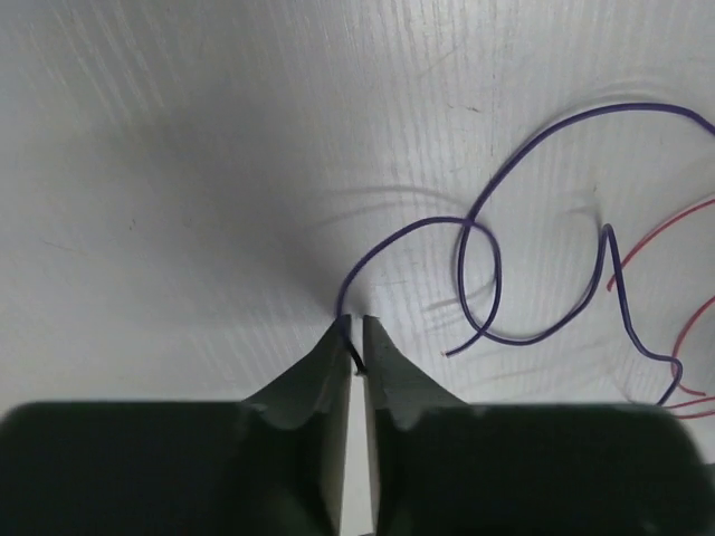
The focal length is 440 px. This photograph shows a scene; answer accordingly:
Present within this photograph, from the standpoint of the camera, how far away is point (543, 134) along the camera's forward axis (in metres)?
0.114

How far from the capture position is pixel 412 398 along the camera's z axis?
7.8 centimetres

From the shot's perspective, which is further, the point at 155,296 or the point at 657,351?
the point at 657,351

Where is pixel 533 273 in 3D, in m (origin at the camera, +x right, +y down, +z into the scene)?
(0.062, -0.003, 0.140)

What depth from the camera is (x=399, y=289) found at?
0.142 m

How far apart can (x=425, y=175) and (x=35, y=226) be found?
11.0cm

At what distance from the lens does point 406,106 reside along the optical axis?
10.9 cm

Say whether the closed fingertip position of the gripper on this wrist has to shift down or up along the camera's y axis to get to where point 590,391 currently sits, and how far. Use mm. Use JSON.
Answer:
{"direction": "down", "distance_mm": 29}

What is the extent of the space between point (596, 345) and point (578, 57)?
0.345 ft

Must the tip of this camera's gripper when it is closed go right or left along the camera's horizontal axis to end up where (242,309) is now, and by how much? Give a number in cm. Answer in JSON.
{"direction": "left", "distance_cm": 3.2}

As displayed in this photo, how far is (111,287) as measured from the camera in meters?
0.136

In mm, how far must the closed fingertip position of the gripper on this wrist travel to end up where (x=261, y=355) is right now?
30

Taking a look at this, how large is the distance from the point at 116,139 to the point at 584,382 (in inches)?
7.30

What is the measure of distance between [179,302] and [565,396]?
15.7 cm

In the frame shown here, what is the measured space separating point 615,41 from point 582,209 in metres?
0.045

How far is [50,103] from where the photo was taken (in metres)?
0.104

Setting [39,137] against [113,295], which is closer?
[39,137]

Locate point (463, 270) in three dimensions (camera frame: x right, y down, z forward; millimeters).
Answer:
(38, -3, 139)

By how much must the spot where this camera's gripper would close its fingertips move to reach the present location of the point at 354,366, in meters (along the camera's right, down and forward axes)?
(0.005, 0.014, 0.011)

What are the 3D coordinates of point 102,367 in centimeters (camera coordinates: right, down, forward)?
(-8.6, 3.1, 15.6)

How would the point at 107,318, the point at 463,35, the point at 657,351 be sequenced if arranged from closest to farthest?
the point at 463,35 < the point at 107,318 < the point at 657,351

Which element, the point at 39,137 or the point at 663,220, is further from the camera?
the point at 663,220

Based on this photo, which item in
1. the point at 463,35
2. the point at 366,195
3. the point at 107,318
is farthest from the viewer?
the point at 107,318

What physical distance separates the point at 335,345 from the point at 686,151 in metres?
0.113

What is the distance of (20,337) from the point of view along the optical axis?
145 mm

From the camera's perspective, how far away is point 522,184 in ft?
0.401

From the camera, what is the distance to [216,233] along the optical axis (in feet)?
0.417
